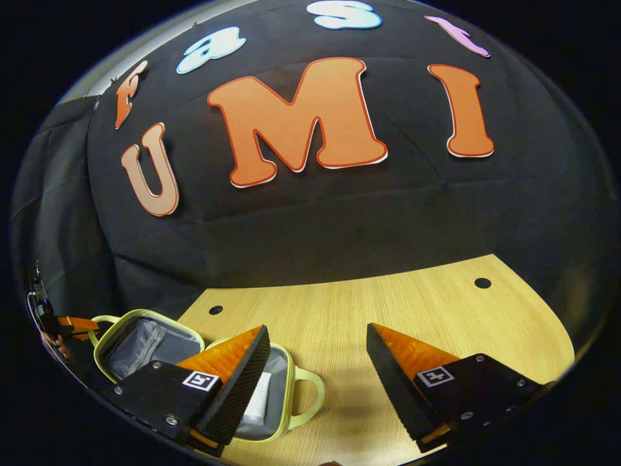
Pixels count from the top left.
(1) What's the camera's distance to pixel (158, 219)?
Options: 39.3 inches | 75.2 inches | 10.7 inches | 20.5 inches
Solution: 20.5 inches
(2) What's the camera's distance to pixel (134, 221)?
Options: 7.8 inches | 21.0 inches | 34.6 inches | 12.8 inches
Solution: 21.0 inches
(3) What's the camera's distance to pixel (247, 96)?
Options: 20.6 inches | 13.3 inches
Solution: 13.3 inches
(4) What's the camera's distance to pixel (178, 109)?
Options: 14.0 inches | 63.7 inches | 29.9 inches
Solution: 14.0 inches
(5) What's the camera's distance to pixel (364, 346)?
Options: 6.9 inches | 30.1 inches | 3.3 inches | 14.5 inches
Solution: 14.5 inches
